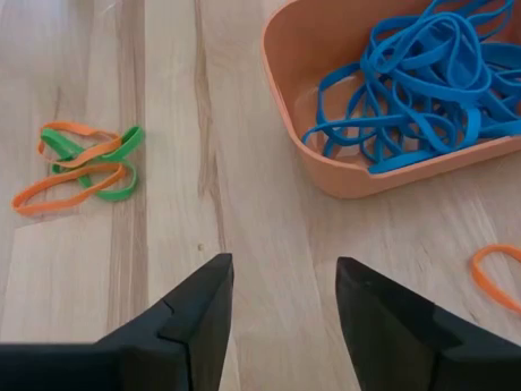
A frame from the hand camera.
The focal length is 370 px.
In the tool frame, the orange basket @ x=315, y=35 is offset from the fingertips by 2.4cm to the right, 7.3cm up and 13.3cm forward.
